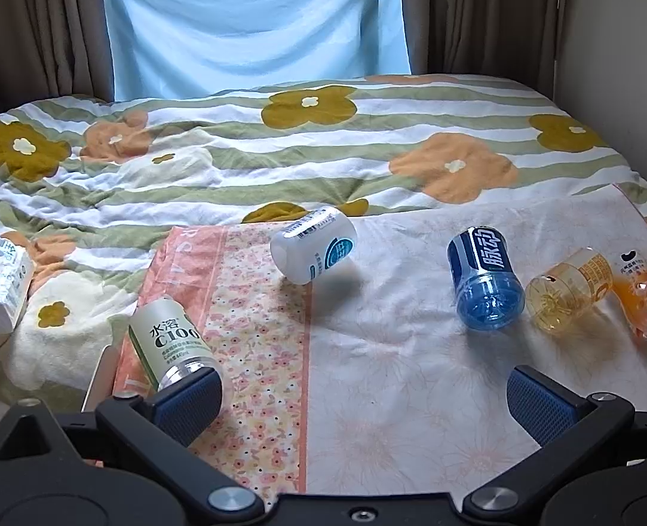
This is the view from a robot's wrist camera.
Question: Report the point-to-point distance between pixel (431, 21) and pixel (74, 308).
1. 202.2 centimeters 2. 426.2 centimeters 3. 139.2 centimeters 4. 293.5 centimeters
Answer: 3

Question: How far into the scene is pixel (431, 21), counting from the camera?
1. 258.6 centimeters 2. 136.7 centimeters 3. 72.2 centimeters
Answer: 2

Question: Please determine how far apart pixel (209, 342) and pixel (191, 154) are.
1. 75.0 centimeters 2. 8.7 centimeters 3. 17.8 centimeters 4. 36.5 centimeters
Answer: 1

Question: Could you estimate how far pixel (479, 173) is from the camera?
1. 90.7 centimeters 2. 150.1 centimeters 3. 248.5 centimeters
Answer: 1

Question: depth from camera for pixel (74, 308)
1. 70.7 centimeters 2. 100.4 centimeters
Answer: 1

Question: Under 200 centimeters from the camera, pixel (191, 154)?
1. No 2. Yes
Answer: 2

